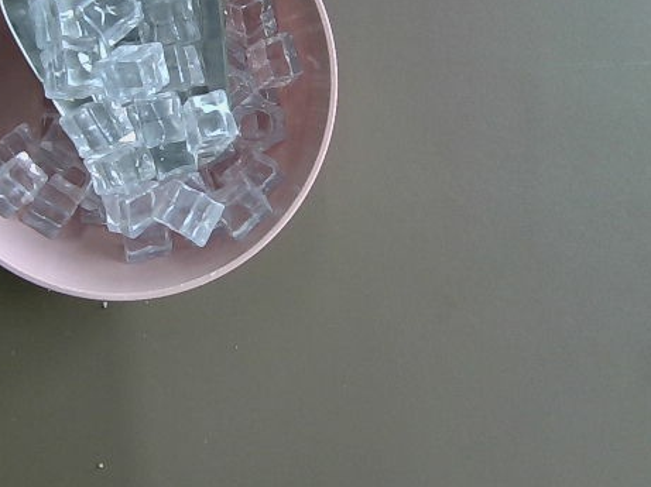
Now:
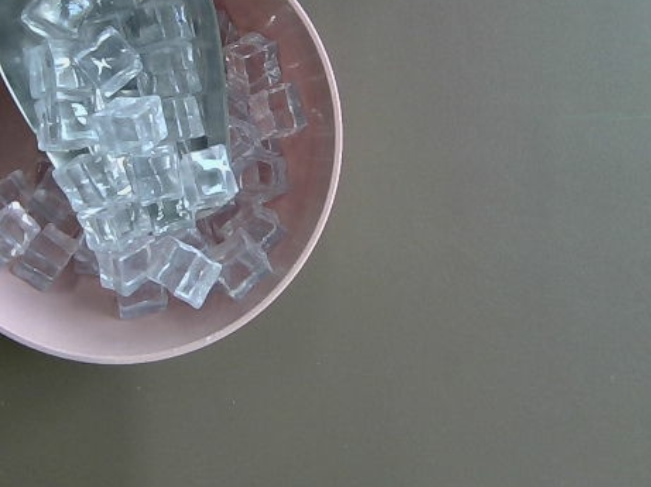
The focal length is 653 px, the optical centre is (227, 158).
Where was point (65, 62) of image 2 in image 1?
[69, 13]
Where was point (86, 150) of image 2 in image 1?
[90, 99]
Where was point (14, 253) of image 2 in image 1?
[24, 200]
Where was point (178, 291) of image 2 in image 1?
[183, 230]
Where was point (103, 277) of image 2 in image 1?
[110, 222]
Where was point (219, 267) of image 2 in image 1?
[222, 207]
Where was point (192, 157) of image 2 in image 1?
[194, 102]
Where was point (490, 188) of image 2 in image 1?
[480, 136]
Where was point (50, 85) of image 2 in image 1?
[55, 35]
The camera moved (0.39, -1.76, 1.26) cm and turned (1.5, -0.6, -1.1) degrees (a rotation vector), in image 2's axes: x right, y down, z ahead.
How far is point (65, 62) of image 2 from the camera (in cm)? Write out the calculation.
In image 1: (69, 13)
Lens distortion: small
Corrected for the turn = (69, 13) rotated by (-1.5, 0.6, 1.1) degrees = (80, 28)
Disparity in y = 28 − 62 = -34 px
Pixels from centre = 28 − 158 = -130 px
Depth = (focal length × move down − pixels from centre × move ahead) ÷ disparity = (653 × (-1.76) − (-130) × 1.26) ÷ (-34) = (-1149.28 − (-163.8)) ÷ (-34) = -985.48 ÷ (-34) = 29.0 cm
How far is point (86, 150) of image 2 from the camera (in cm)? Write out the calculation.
In image 1: (90, 99)
Lens distortion: small
Corrected for the turn = (90, 99) rotated by (-1.5, 0.6, 1.1) degrees = (98, 114)
Disparity in y = 114 − 150 = -36 px
Pixels from centre = 114 − 158 = -44 px
Depth = (focal length × move down − pixels from centre × move ahead) ÷ disparity = (653 × (-1.76) − (-44) × 1.26) ÷ (-36) = (-1149.28 − (-55.44)) ÷ (-36) = -1093.84 ÷ (-36) = 30.4 cm
